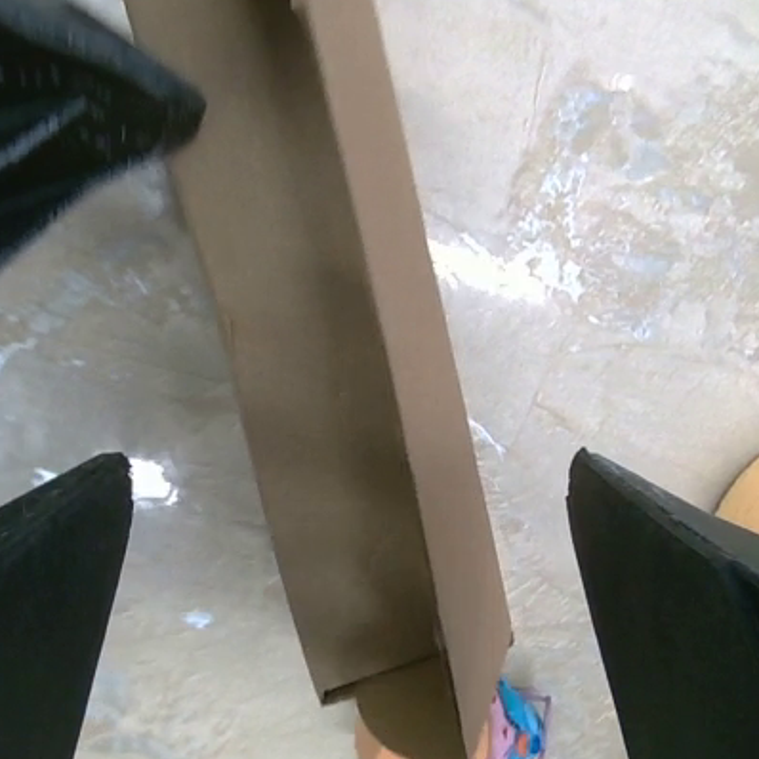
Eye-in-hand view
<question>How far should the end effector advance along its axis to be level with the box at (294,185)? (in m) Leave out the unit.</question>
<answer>0.055</answer>
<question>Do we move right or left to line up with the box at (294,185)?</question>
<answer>left</answer>
